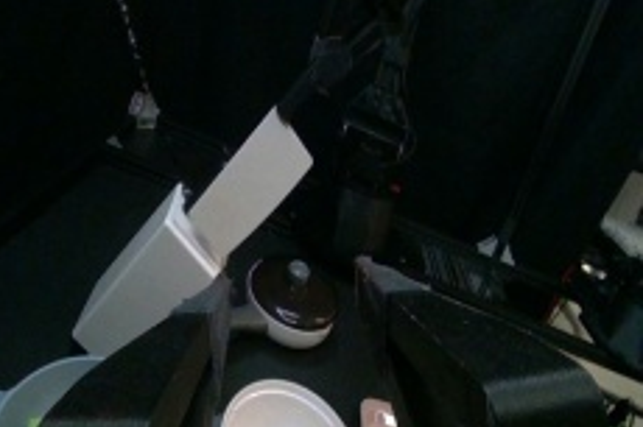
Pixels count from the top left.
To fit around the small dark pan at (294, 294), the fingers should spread 11 centimeters.
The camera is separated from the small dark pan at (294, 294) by 56 centimeters.
